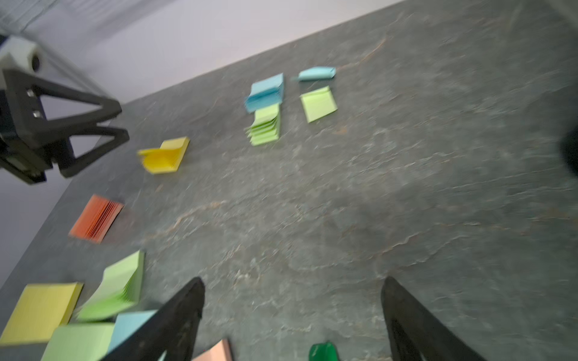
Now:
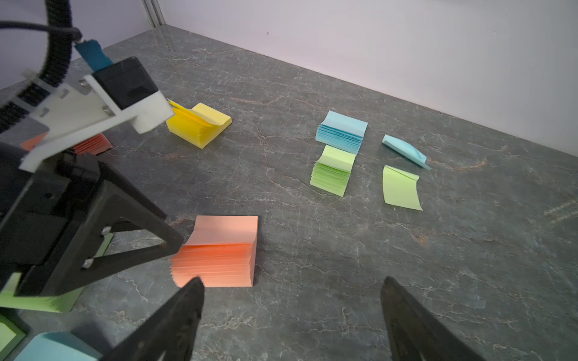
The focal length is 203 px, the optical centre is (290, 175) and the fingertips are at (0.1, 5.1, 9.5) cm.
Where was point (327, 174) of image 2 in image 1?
[261, 131]
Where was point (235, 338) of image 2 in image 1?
[234, 260]
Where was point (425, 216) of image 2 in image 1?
[341, 112]
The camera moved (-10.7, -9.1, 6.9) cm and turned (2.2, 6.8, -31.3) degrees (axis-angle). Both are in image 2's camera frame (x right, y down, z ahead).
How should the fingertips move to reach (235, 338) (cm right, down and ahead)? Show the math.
Match in image 1: (234, 260)
Lens distortion: small
Without the rotation = (234, 260) rotated by (-2.2, -6.8, 31.3) degrees = (166, 222)
Disparity in y = 222 - 338 = -116 px
Pixels from centre = 222 - 175 = 47 px
Depth = (focal length · move down - pixels from centre · move ahead) / disparity = (203 · (-9.1) - 47 · 6.9) / (-116) = (-1847.3 - 324.3) / (-116) = -2171.6 / (-116) = 18.7 cm
Right of the camera ≈ -5.1 cm
Down from the camera ≈ 14.0 cm
Offset = (right, down, depth) - fingertips = (-5.1, 14.0, 18.7) - (0.1, 5.1, 9.5) = (-5.2, 8.9, 9.2) cm
Between the fingers? no
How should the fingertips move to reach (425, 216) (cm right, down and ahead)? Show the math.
Match in image 1: (341, 112)
Lens distortion: small
Without the rotation = (341, 112) rotated by (-2.2, -6.8, 31.3) degrees = (339, 150)
Disparity in x = 339 - 425 = -86 px
Pixels from centre = 339 - 290 = 49 px
Depth = (focal length · move right - pixels from centre · move ahead) / disparity = (203 · (-10.7) - 49 · 6.9) / (-86) = (-2172.1 - 338.1) / (-86) = -2510.2 / (-86) = 29.2 cm
Right of the camera ≈ 19.5 cm
Down from the camera ≈ 5.5 cm
Offset = (right, down, depth) - fingertips = (19.5, 5.5, 29.2) - (0.1, 5.1, 9.5) = (19.4, 0.4, 19.7) cm
Between the fingers? no
